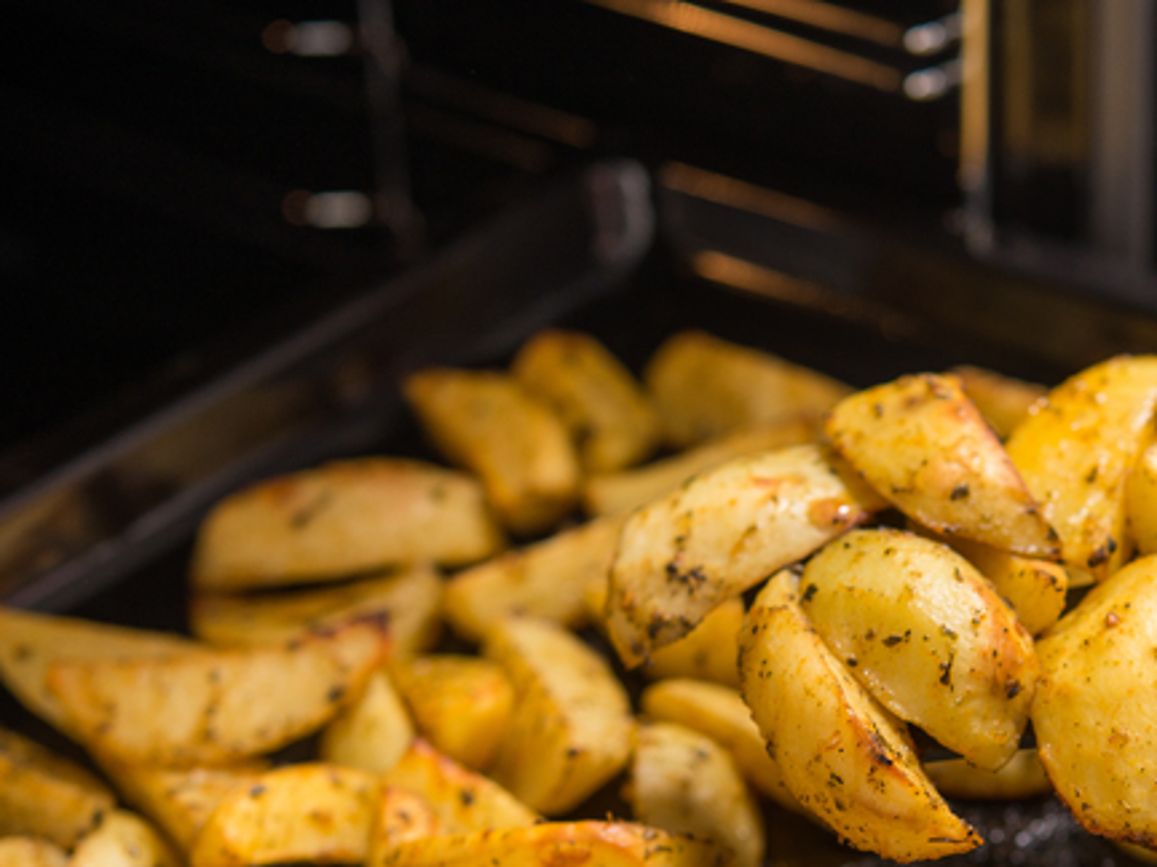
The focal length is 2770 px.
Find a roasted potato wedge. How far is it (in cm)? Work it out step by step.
Location: (344, 525)
Edge pixels: (194, 544), (488, 507)
Apparent size = √((488 − 194)² + (544 − 507)²) = 296 px
Physical size ≈ 7.1 cm
Depth = focal length × physical size / apparent size = 2770 × 7.1 / 296 = 66.4 cm
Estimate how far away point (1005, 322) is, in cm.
71.8
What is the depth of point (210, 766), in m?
0.600
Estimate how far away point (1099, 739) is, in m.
0.509
